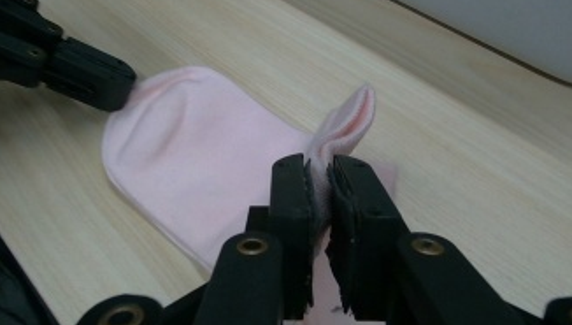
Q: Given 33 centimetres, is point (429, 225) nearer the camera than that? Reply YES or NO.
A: YES
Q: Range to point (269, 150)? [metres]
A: About 0.198 metres from the camera.
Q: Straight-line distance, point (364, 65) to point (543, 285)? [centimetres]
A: That's roughly 14.0 centimetres.
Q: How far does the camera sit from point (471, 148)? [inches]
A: Around 7.5 inches.
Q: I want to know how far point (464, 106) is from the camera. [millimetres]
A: It's 204 millimetres away.
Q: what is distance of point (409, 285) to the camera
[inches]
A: Somewhere near 2.5 inches.
